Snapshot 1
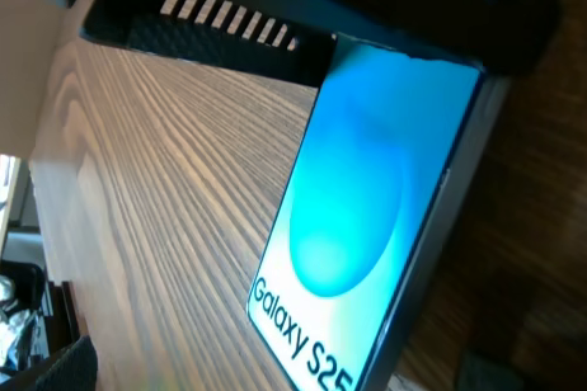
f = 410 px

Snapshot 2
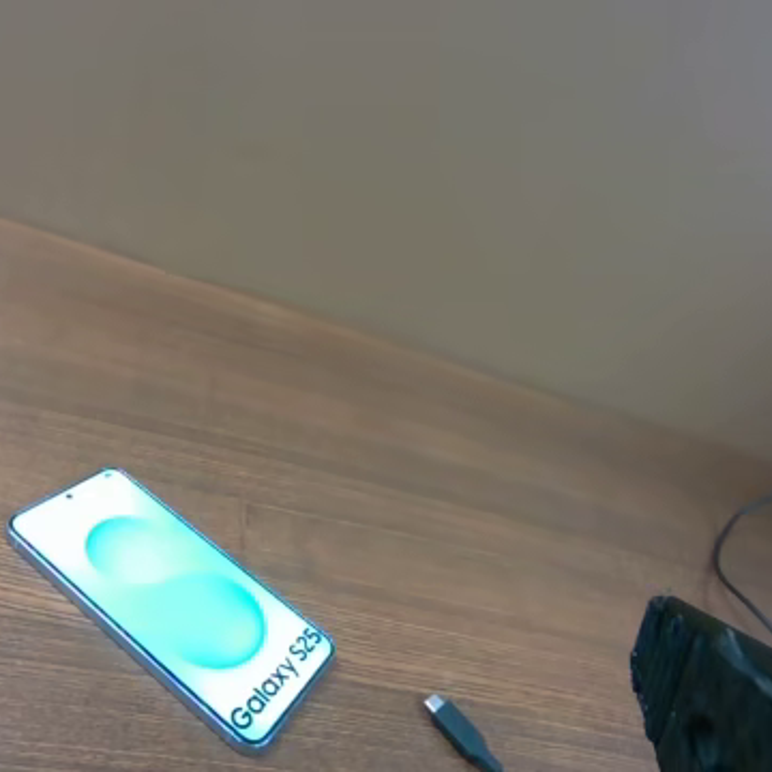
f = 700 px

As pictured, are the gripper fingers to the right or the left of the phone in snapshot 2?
right
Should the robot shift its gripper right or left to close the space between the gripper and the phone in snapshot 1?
right
